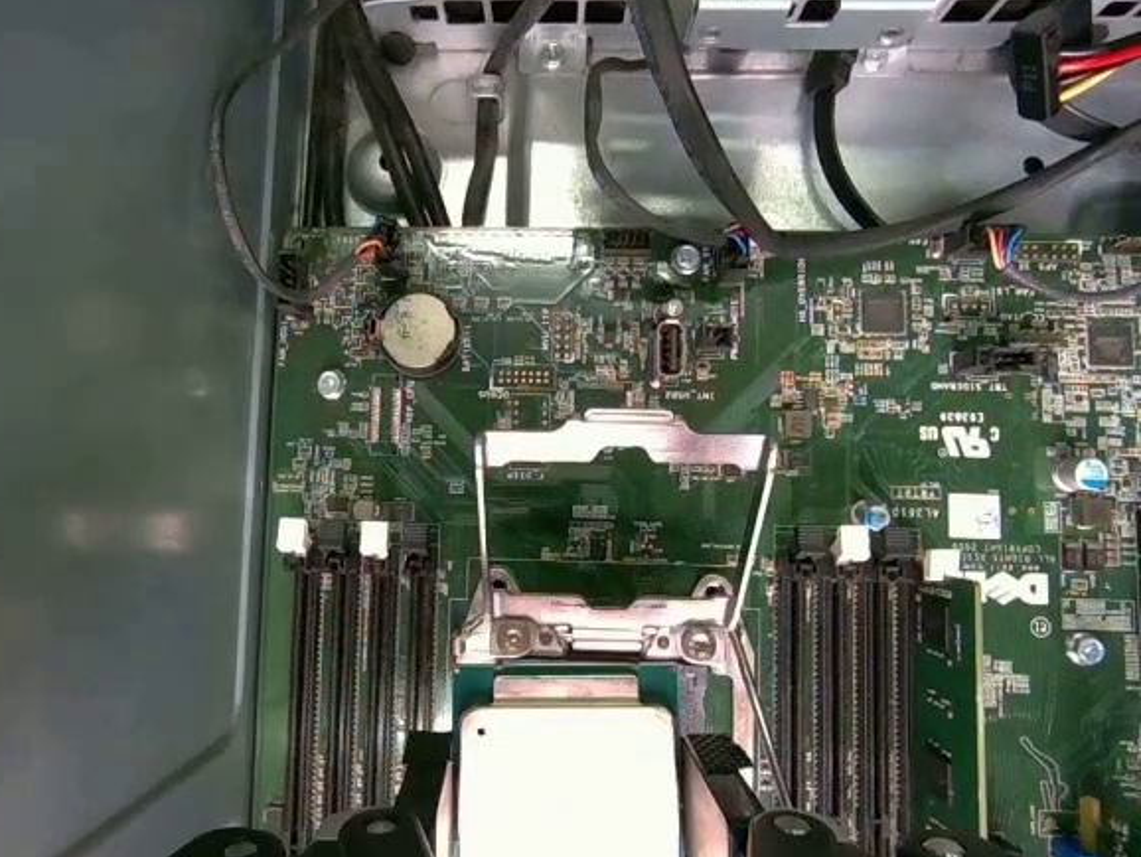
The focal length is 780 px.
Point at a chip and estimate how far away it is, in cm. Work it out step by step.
Position in the image: (1112, 338)
Opposite edges: (1112, 318), (1112, 368)
Apparent size = 368 - 318 = 50 px
Actual size ≈ 1.3 cm
Distance = focal length × actual size / apparent size = 780 × 1.3 / 50 = 20.3 cm
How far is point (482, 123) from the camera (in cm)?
23.1
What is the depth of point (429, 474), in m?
0.208
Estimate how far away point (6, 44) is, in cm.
10.8
